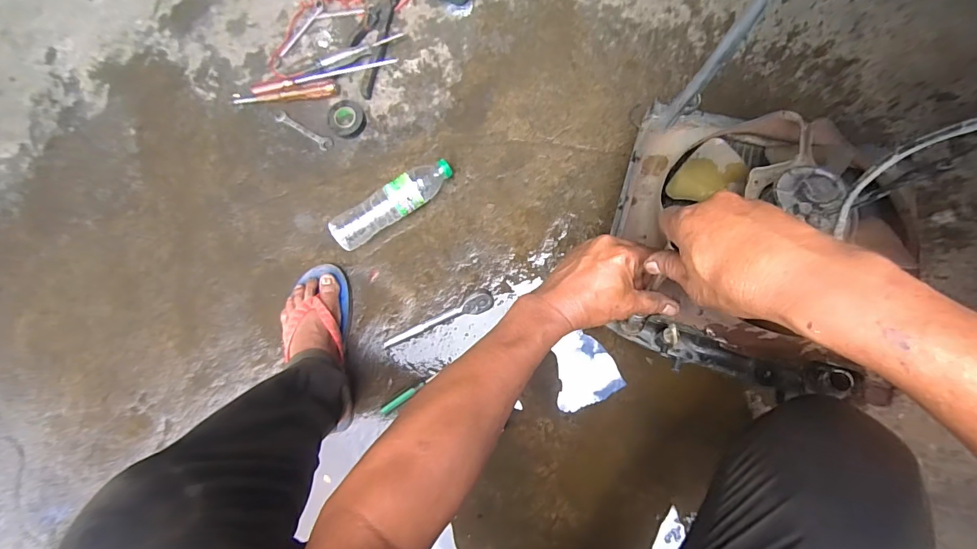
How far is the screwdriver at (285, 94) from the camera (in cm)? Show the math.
Edges: (233, 104), (337, 86)
True span across the line of sight ≈ 19.2 cm
Span in the image = √((337 − 233)² + (104 − 86)²) = 106 px
Focal length ≈ 430 px
Depth = focal length × true span ÷ span in the image = 430 × 19.2 ÷ 106 = 77.9 cm
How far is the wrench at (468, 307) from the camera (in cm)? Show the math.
Edges: (384, 349), (492, 294)
True span across the line of sight ≈ 19.9 cm
Span in the image = √((492 − 384)² + (349 − 294)²) = 121 px
Depth = focal length × true span ÷ span in the image = 430 × 19.9 ÷ 121 = 70.7 cm
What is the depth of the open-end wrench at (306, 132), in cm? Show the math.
Edges: (277, 113), (330, 147)
True span across the line of sight ≈ 11.4 cm
Span in the image = √((330 − 277)² + (147 − 113)²) = 63 px
Depth = focal length × true span ÷ span in the image = 430 × 11.4 ÷ 63 = 77.8 cm
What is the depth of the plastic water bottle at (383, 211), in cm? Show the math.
Edges: (335, 240), (449, 165)
True span across the line of sight ≈ 23.1 cm
Span in the image = √((449 − 335)² + (240 − 165)²) = 136 px
Depth = focal length × true span ÷ span in the image = 430 × 23.1 ÷ 136 = 73.0 cm
